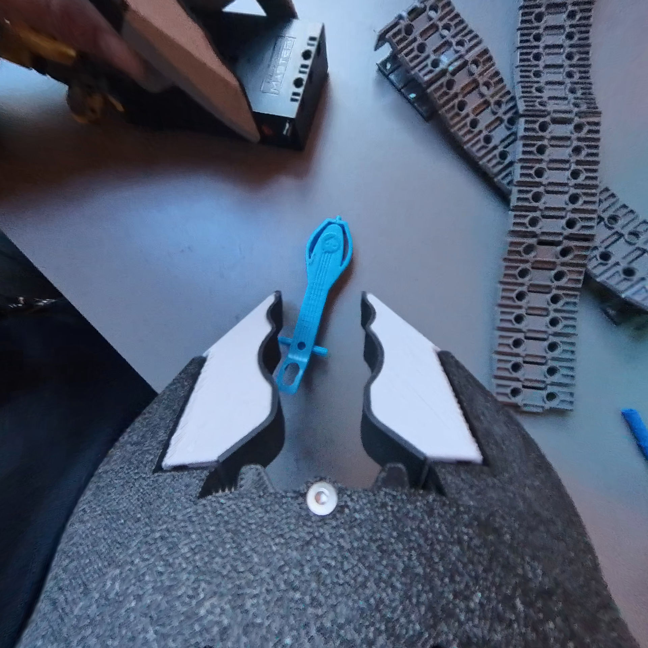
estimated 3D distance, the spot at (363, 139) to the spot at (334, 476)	19.5 cm.
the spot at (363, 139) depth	16.3 cm.
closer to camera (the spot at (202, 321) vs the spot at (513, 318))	The spot at (513, 318).
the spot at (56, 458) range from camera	16.3 cm.
